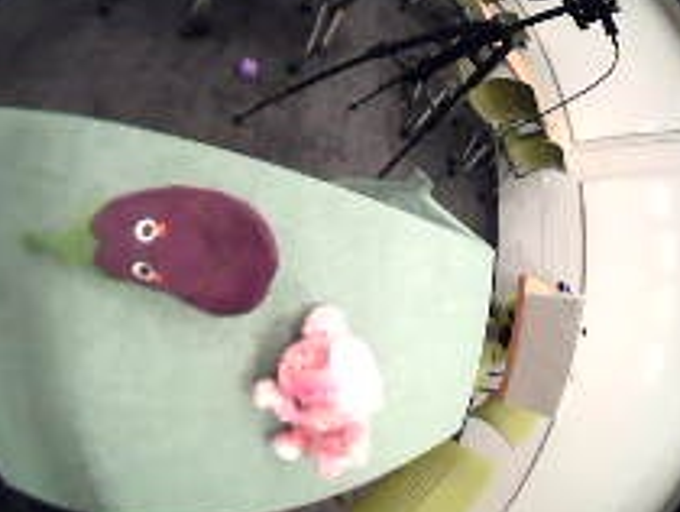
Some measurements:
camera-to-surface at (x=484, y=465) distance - 24 inches
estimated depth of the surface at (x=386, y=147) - 55 inches
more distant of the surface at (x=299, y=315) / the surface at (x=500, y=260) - The surface at (x=500, y=260)
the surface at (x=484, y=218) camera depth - 86 inches
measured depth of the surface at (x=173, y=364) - 7 inches
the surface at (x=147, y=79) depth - 26 inches
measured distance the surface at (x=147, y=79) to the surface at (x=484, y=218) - 104 inches
